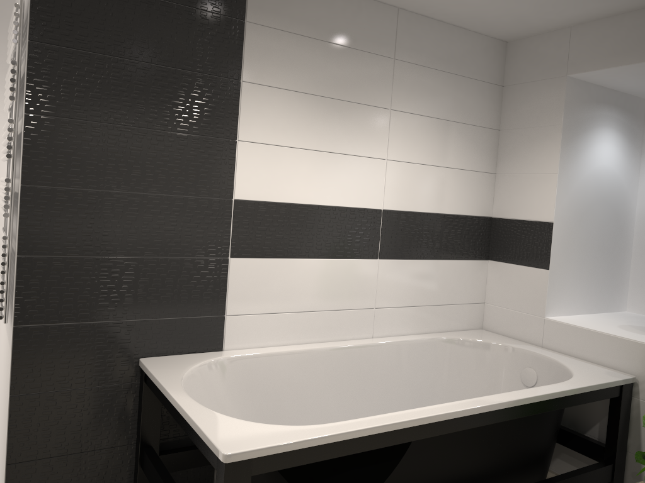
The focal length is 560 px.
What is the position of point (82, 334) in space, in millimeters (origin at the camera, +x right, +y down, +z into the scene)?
(-1006, 467, 2343)

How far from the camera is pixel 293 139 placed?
280cm

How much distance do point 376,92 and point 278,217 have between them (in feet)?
2.95

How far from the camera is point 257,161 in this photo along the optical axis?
2.71m

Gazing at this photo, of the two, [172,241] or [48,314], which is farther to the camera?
[172,241]

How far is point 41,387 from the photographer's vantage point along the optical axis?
227cm

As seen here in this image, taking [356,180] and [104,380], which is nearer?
[104,380]

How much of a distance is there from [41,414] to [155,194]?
1013 mm

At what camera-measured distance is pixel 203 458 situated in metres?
2.60

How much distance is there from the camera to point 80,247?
2.31 meters

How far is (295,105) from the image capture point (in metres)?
2.79

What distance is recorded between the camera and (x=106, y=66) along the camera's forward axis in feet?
7.60

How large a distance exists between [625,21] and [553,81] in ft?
1.56

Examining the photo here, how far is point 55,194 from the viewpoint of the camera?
2250 millimetres

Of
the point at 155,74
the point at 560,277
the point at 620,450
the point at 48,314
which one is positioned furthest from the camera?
the point at 560,277

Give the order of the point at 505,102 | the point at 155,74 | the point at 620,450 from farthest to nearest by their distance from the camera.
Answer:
the point at 505,102 → the point at 620,450 → the point at 155,74

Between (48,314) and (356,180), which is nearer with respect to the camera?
(48,314)

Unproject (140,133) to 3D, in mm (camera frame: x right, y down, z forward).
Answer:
(-784, -387, 2407)

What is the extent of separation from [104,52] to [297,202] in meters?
1.11

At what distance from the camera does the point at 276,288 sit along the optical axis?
281 cm

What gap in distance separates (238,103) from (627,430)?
8.18ft

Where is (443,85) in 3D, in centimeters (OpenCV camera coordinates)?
(71, -82, 330)

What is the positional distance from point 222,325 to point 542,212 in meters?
1.95
